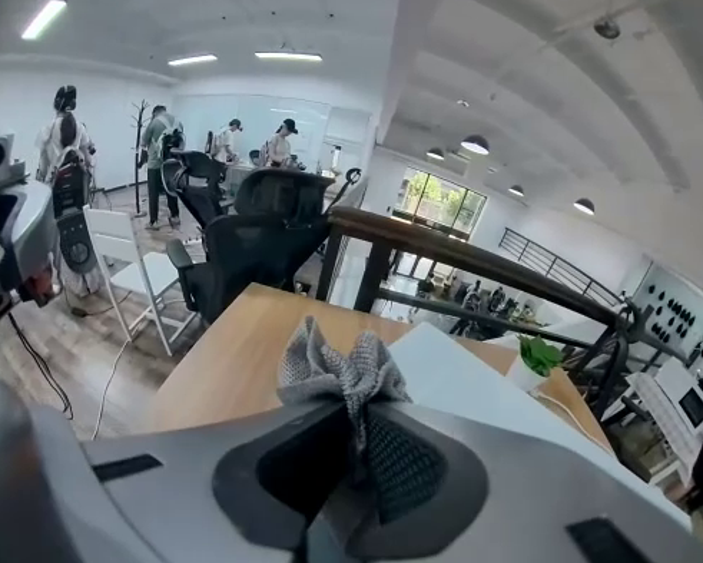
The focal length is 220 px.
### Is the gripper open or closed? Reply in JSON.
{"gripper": "closed"}

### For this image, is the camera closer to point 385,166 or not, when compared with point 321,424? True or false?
false

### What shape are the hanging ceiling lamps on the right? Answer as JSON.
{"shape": "dome"}

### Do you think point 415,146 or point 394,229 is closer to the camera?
point 394,229

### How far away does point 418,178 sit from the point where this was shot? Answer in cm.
653 centimeters

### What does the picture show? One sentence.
A gripper holds a textured grey cloth over a wooden desk in a bright upper-level workspace, with chairs, people and a railing in the background.

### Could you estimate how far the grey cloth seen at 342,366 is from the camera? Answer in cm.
10 centimeters

